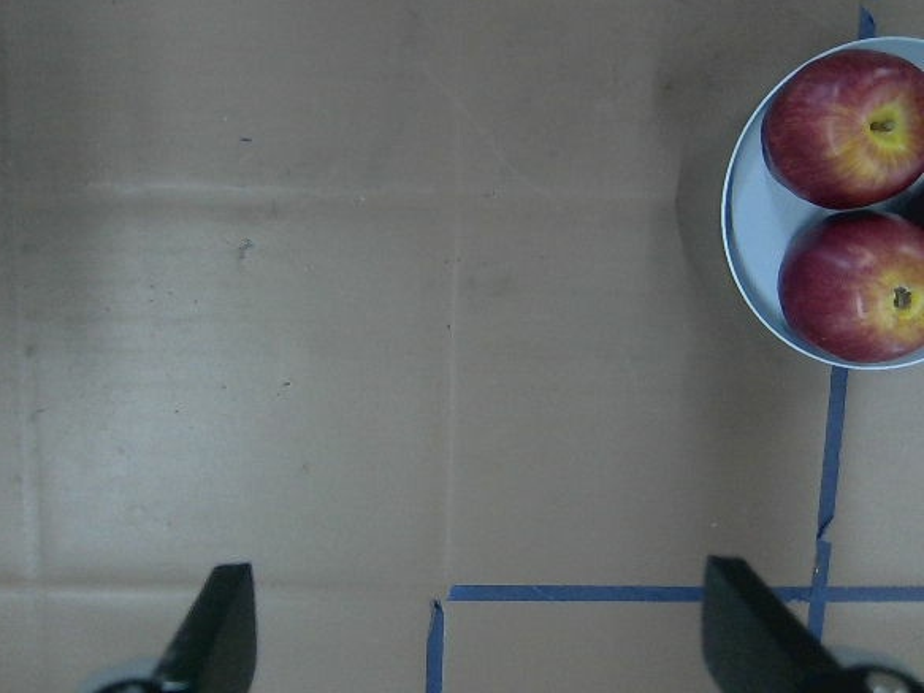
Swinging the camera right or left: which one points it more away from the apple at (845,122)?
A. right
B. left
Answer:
B
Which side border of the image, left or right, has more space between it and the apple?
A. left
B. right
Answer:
A
